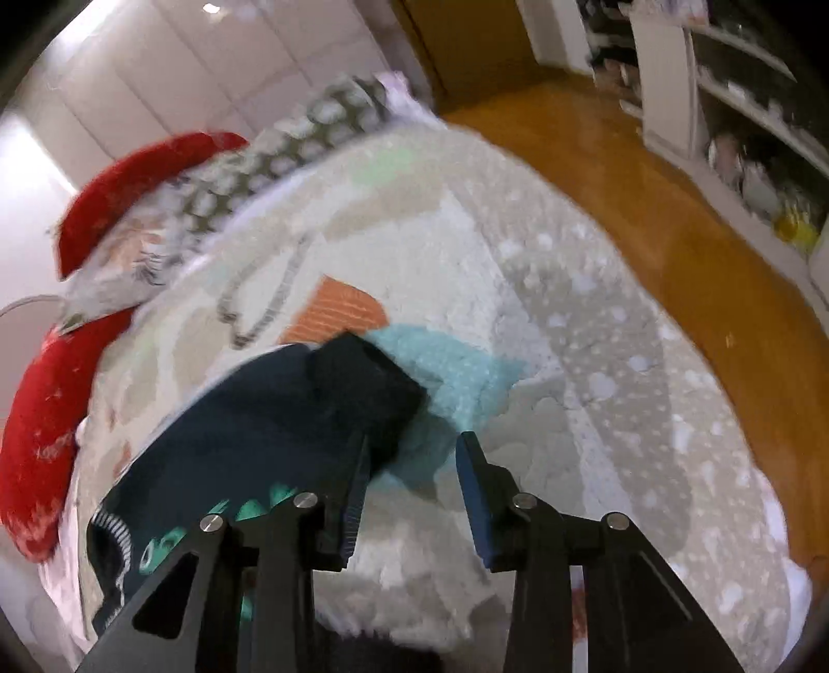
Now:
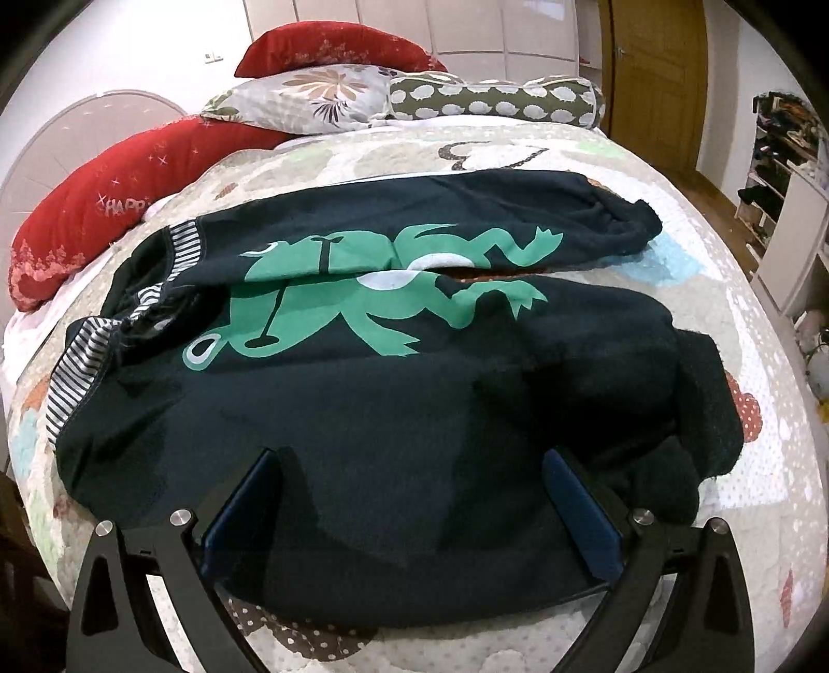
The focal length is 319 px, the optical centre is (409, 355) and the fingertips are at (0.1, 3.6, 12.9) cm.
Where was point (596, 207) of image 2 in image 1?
[329, 413]
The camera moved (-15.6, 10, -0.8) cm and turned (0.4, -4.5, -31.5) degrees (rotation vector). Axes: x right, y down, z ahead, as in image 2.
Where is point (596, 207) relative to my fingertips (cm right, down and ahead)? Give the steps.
Same point in image 1: (329, 413)
Lens distortion: too large to triangulate
Depth ≈ 16.1 cm
Right of the camera ≈ 11.9 cm
Down from the camera ≈ -9.5 cm
From the fingertips = (right, down, depth) − fingertips = (11.9, -9.5, 16.1) − (0.1, 3.6, 12.9) = (11.8, -13.1, 3.2) cm
Would closing now pinch that exact spot? no
